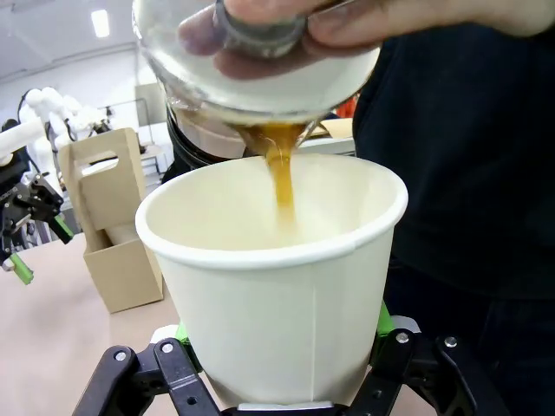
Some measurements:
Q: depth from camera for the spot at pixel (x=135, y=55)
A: 5.16 m.
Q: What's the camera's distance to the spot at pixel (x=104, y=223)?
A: 0.42 m.
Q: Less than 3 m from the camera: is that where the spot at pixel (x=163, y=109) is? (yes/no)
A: No.
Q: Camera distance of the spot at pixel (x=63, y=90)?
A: 4.71 m.
